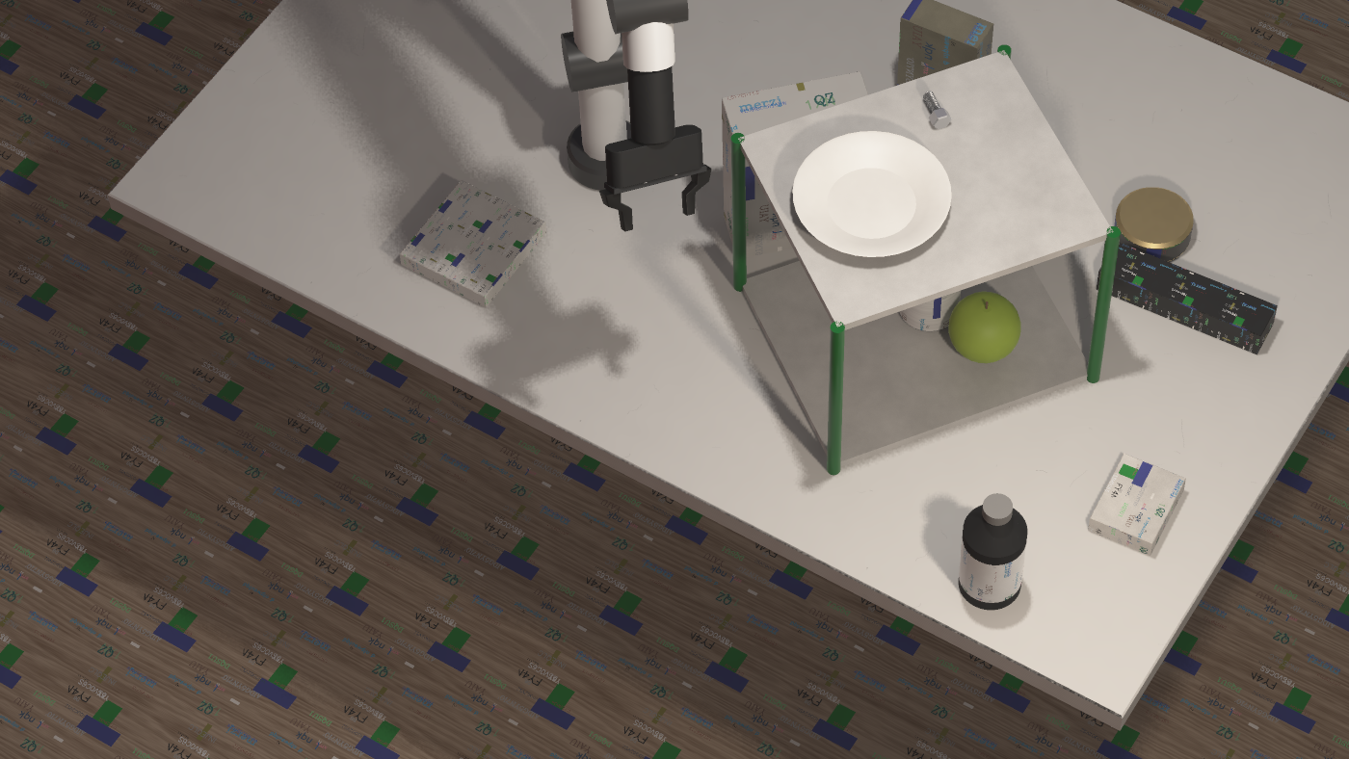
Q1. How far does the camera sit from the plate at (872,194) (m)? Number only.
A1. 3.36

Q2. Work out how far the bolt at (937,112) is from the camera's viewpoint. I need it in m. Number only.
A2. 3.40

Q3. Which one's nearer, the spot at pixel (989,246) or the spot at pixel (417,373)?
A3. spot at pixel (989,246)

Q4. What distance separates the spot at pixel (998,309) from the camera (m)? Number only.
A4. 3.50

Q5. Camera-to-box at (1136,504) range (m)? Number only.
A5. 3.42

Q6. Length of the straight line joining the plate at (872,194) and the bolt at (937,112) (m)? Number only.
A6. 0.12

